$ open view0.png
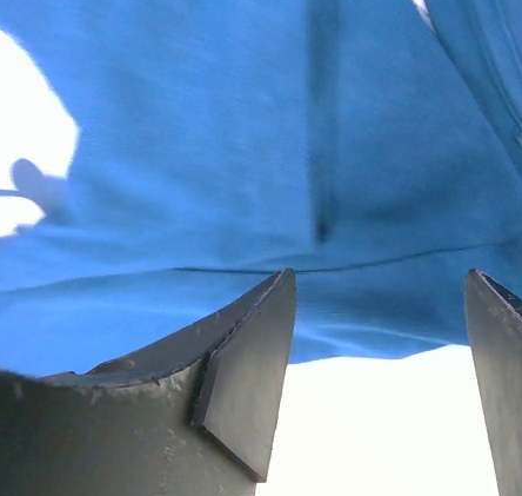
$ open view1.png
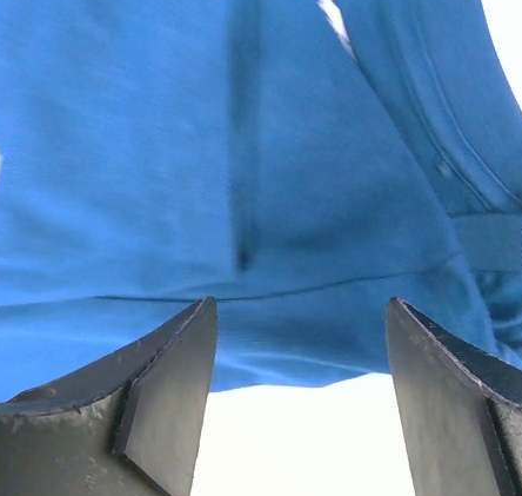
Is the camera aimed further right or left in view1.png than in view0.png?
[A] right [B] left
[A] right
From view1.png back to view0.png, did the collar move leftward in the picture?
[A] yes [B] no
[B] no
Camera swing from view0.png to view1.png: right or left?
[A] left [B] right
[B] right
